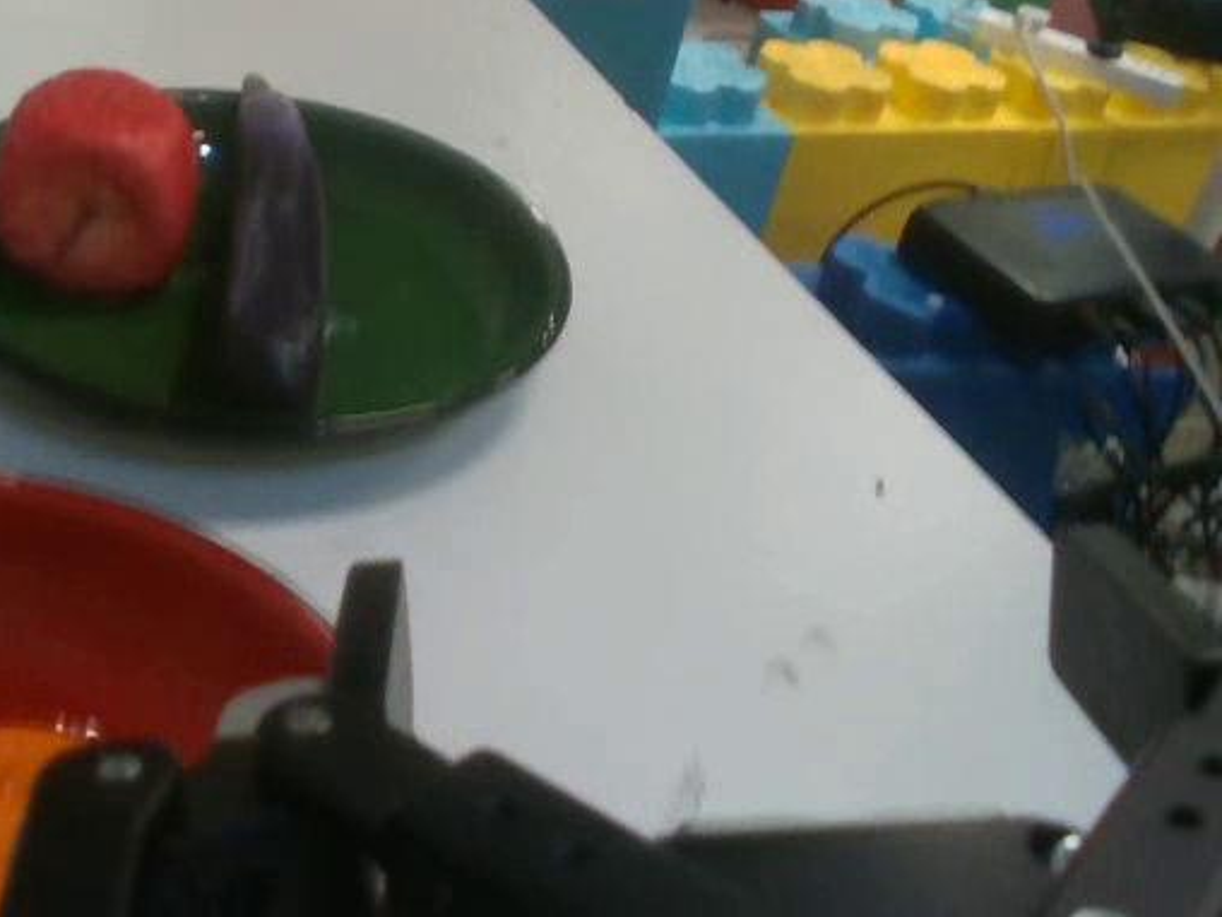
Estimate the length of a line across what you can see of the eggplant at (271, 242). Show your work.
Actual span ≈ 3.1 cm
Edges: (233, 239), (326, 247)
Span in the image = √((326 − 233)² + (247 − 239)²) = 93 px
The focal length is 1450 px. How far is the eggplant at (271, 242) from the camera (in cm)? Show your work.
Depth = focal length × actual span ÷ span in the image = 1450 × 3.1 ÷ 93 = 48.3 cm
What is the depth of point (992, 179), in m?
1.527
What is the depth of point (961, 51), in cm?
155.4
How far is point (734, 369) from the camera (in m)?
0.545
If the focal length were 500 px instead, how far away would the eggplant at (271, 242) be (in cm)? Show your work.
Depth = focal length × actual span ÷ span in the image = 500 × 3.1 ÷ 93 = 16.7 cm
